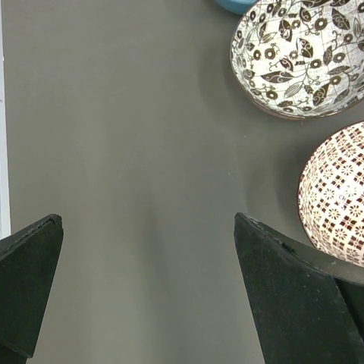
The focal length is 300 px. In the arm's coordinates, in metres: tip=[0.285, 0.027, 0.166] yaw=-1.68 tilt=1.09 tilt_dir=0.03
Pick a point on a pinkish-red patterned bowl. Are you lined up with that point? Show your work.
Pinkish-red patterned bowl: at (350, 200)
Spot straight below the gripper: (186, 231)
Offset right in the picture ≈ 0.140 m
Offset up in the picture ≈ 0.023 m
Picture right, in the arm's axes = (cos(yaw), sin(yaw)) = (cos(-1.68), sin(-1.68)) = (-0.109, -0.994)
Picture up, in the arm's axes = (-sin(yaw), cos(yaw)) = (0.994, -0.109)
Move = offset right · picture right + offset up · picture up = 0.140 · (-0.109, -0.994) + 0.023 · (0.994, -0.109) = (0.008, -0.142) m
Goal = tip + move = (0.285, 0.027) + (0.008, -0.142) = (0.293, -0.115) m
Distance to move = √(0.008² + (-0.142)²) = 0.142 m
Lined up (within 0.02 m)? 0.142 ≥ 0.02, so no
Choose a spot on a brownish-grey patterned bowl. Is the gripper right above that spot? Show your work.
Brownish-grey patterned bowl: at (308, 57)
Spot straight below the gripper: (186, 231)
Offset right in the picture ≈ 0.120 m
Offset up in the picture ≈ 0.158 m
Picture right, in the arm's axes = (cos(yaw), sin(yaw)) = (cos(-1.68), sin(-1.68)) = (-0.109, -0.994)
Picture up, in the arm's axes = (-sin(yaw), cos(yaw)) = (0.994, -0.109)
Move = offset right · picture right + offset up · picture up = 0.120 · (-0.109, -0.994) + 0.158 · (0.994, -0.109) = (0.144, -0.137) m
Goal = tip + move = (0.285, 0.027) + (0.144, -0.137) = (0.429, -0.110) m
Distance to move = √(0.144² + (-0.137)²) = 0.199 m
Lined up (within 0.02 m)? 0.199 ≥ 0.02, so no
